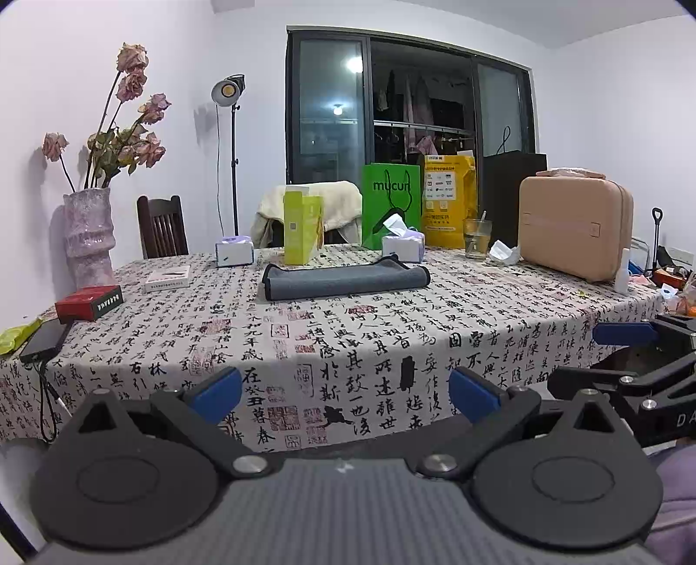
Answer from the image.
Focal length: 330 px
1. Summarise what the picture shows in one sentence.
A table covered with a cloth printed in Chinese characters holds a vase of flowers, boxes, bags, a beige case and a rolled grey mat, with dark gripper parts in the foreground.
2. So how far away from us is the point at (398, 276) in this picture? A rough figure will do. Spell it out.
fifty-six centimetres
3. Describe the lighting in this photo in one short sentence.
The room is brightly and fairly evenly lit.
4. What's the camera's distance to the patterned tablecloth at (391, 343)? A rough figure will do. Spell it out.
thirty-seven centimetres
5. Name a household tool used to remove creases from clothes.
An iron
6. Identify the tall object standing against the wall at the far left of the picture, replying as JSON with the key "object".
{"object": "vase of flowers"}
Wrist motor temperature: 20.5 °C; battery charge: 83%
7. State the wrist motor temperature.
20.5 °C
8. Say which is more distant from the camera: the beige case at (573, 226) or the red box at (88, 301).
the beige case
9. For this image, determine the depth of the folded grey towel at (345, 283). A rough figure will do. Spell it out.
fifty-four centimetres
